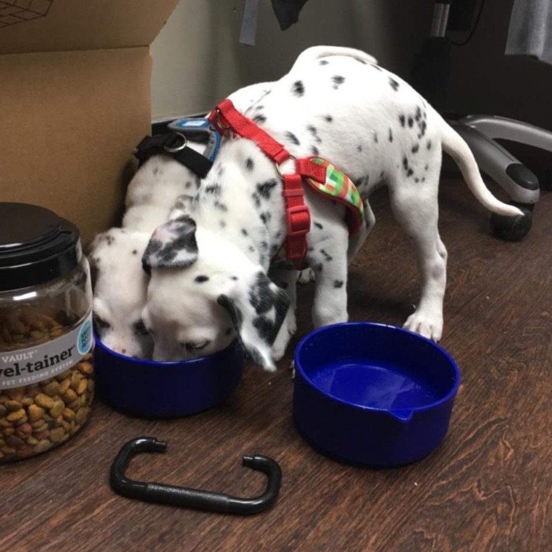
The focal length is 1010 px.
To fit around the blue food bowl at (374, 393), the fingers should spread 151 millimeters.
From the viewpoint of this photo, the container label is 815 millimeters away.
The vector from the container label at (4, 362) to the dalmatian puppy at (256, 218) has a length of 273 millimeters.
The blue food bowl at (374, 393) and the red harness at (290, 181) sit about 218 millimeters from each other.
